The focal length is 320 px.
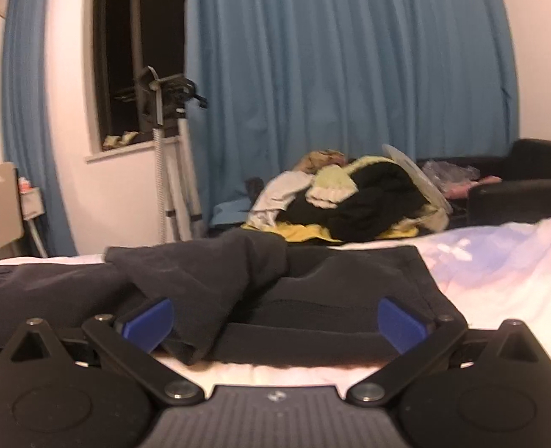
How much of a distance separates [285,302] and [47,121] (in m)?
1.916

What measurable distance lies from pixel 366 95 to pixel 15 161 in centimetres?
205.1

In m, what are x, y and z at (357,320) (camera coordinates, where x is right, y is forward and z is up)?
(0.084, 0.305, -0.098)

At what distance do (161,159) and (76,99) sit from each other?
0.878 m

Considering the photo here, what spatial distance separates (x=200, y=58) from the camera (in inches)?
48.78

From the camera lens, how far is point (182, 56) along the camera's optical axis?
145.3cm

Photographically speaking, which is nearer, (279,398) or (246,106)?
(279,398)

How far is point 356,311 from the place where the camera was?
318mm

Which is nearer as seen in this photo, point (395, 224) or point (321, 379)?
point (321, 379)

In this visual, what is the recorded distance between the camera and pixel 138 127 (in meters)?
1.618

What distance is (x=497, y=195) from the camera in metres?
0.743

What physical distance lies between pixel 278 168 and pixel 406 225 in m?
0.685

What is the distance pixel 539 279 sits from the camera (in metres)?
0.307

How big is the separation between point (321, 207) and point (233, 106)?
0.673m

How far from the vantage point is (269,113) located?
1.369 metres

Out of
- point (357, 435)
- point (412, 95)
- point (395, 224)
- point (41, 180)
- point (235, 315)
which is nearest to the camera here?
point (357, 435)

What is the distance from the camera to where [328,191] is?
104.3cm

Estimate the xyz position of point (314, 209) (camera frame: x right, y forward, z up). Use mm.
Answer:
(130, 1050, 48)

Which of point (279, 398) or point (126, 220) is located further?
point (126, 220)

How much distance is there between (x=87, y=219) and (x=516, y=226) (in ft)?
6.469

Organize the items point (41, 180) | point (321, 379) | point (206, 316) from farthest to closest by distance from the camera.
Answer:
point (41, 180) → point (206, 316) → point (321, 379)

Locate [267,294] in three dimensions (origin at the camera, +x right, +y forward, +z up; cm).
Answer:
(-0.9, 35.0, -8.0)

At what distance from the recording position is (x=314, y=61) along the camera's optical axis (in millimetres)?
1300
